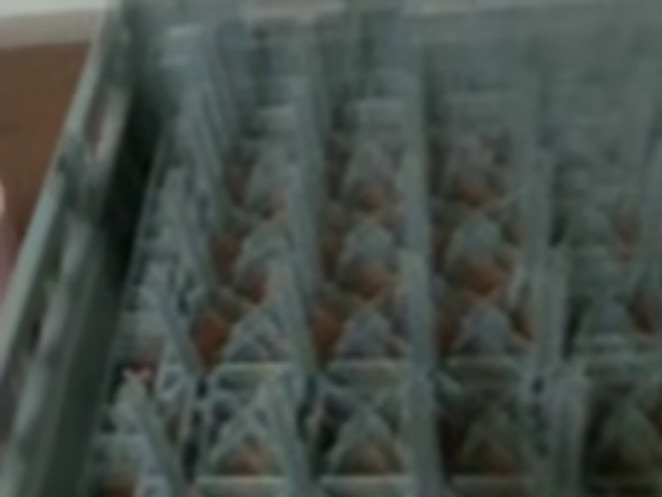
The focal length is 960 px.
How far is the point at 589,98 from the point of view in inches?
20.82

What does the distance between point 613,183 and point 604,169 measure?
1.1 cm

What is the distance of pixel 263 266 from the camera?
1.612 feet

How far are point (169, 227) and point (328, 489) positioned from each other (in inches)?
6.76

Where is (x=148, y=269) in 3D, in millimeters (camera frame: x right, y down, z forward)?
(-95, 10, 495)

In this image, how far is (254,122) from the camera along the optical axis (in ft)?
1.832

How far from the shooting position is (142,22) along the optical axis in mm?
535

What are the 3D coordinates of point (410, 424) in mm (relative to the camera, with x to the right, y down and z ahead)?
(33, 74, 417)

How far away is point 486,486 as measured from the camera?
1.308ft

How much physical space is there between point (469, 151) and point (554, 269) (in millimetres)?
88

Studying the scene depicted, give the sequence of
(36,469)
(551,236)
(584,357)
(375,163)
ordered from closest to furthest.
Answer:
(36,469) < (584,357) < (551,236) < (375,163)

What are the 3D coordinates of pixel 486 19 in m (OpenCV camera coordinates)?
(0.087, -0.129, 0.530)

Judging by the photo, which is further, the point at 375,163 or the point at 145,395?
the point at 375,163

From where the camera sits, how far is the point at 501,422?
1.353ft

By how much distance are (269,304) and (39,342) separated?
115 mm

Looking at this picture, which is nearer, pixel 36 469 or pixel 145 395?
pixel 36 469

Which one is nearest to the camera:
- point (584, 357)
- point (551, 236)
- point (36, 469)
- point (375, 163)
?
point (36, 469)

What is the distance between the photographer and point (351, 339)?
1.479ft

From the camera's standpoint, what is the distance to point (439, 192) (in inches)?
19.90

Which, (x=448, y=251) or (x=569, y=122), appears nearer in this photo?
(x=448, y=251)

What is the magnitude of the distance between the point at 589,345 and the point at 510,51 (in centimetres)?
18.8

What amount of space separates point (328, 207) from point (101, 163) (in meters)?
0.120

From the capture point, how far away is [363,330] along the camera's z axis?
45.3 centimetres
